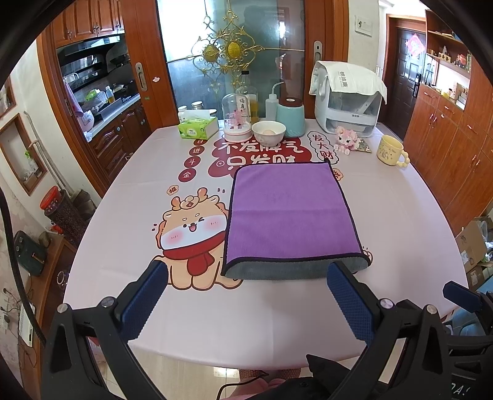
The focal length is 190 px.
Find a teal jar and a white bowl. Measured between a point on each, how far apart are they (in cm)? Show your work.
Teal jar: pixel (290, 114), depth ≈ 58.0 cm
White bowl: pixel (269, 141), depth ≈ 58.4 cm
Gap across the image ≈ 12.7 cm
Depth gap = 58.4 − 58.0 = 0.4 cm
Distance = √(gap across the image² + depth gap²) = √(12.7² + 0.4²) = 12.7 cm
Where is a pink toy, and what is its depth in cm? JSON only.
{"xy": [348, 141], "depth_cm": 54.9}
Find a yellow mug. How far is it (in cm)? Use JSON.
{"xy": [391, 149], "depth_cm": 48.4}
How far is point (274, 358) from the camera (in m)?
0.237
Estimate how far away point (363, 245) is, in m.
0.356
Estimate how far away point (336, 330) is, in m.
0.252
